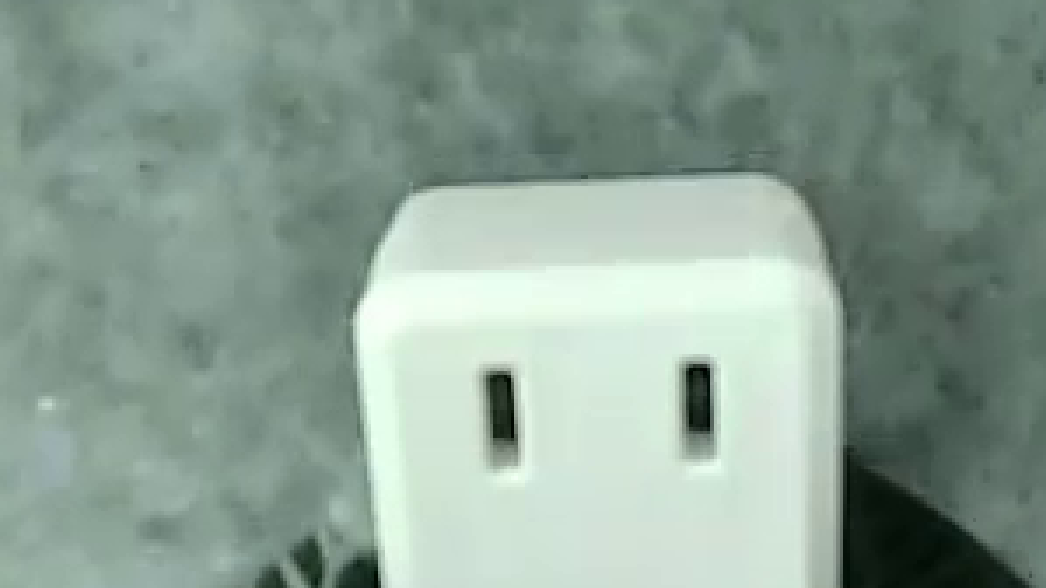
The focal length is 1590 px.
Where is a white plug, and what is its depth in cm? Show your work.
Pixel: (592, 362)
Edge pixels: (379, 556), (837, 556)
Apparent size = 837 - 379 = 458 px
Real size ~ 2.9 cm
Distance = focal length * real size / apparent size = 1590 * 2.9 / 458 = 10.1 cm
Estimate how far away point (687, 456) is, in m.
0.10
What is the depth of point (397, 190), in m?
0.11
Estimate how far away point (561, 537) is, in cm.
9.9
